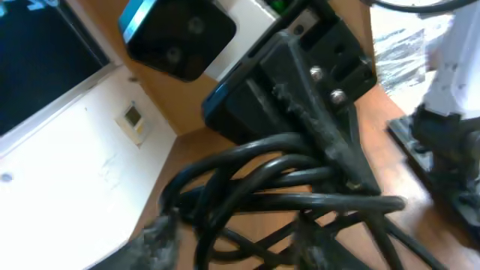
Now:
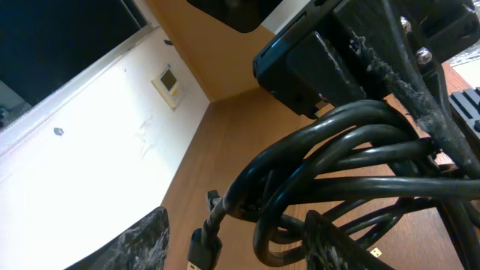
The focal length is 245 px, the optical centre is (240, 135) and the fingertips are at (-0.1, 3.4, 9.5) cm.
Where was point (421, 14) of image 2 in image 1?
[330, 64]
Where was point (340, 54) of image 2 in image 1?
[269, 98]
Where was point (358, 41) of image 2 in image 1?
[279, 88]
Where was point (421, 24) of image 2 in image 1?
[332, 71]
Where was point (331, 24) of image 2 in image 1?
[259, 73]
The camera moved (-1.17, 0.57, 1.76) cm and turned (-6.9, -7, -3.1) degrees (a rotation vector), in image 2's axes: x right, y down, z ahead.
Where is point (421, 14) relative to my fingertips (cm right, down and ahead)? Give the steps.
In image 1: (330, 64)
Lens distortion: too large to triangulate
Depth by eye ~ 11.7 cm
Right of the camera ~ 8.8 cm
Down from the camera ~ -5.9 cm
From the fingertips = (right, down, depth) - fingertips = (8.8, -5.9, 11.7) - (-0.1, 3.4, 9.5) = (8.9, -9.3, 2.2) cm
Between the fingers? no
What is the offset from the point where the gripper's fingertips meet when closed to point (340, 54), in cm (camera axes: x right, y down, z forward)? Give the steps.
In image 1: (269, 98)
Lens distortion: small
Corrected for the turn = (269, 98) rotated by (6.9, 7, 3.1) degrees = (304, 68)
Disparity in x = 304 - 340 = -36 px
Pixels from centre = 304 - 240 = 64 px
Depth = (focal length * move right - pixels from centre * move ahead) / disparity = (245 * (-1.17) - 64 * 1.76) / (-36) = (-286.65 - 112.64) / (-36) = -399.29 / (-36) = 11.1 cm
Right of the camera = (x - centre x) * depth / focal length = (340 - 240) * 11.1 / 245 = 4.5 cm
Down from the camera = (y - centre y) * depth / focal length = (54 - 135) * 11.1 / 245 = -3.7 cm
From the fingertips = (right, down, depth) - fingertips = (4.5, -3.7, 11.1) - (-0.1, 3.4, 9.5) = (4.6, -7.1, 1.6) cm
Between the fingers? no
